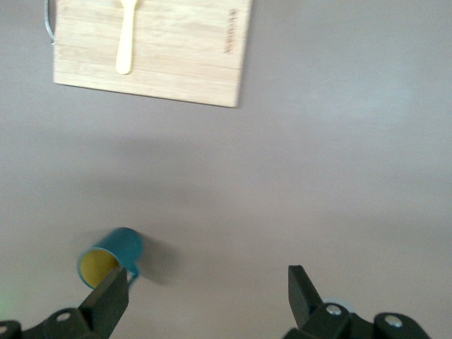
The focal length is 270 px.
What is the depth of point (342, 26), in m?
0.45
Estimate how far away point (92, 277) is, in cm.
47.1
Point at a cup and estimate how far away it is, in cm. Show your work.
Position in the image: (120, 250)
Endpoints: (78, 259), (139, 256)
Size in pixels = √((139 − 78)² + (259 − 256)²) = 61 px
Physical size ≈ 10.4 cm
Depth = focal length × physical size / size in pixels = 270 × 10.4 / 61 = 46.0 cm
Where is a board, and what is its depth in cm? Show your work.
Position in the image: (191, 42)
Endpoints: (55, 43), (244, 53)
Size in pixels = √((244 − 55)² + (53 − 43)²) = 189 px
Physical size ≈ 32.9 cm
Depth = focal length × physical size / size in pixels = 270 × 32.9 / 189 = 47.0 cm
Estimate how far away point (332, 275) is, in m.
0.53
